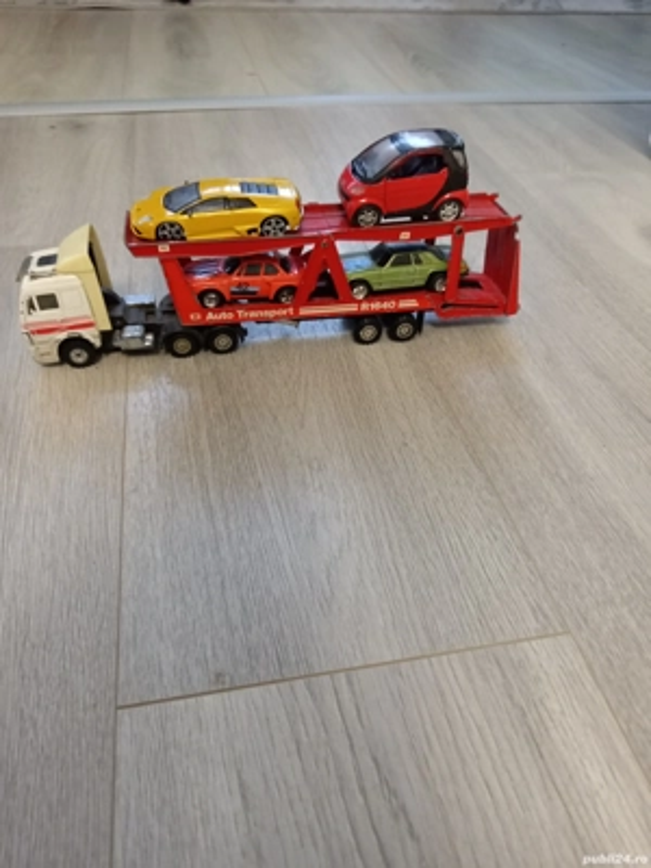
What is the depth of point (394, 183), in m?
0.403
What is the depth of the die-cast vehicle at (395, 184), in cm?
42.6
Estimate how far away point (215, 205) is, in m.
0.401
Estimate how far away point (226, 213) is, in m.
0.401
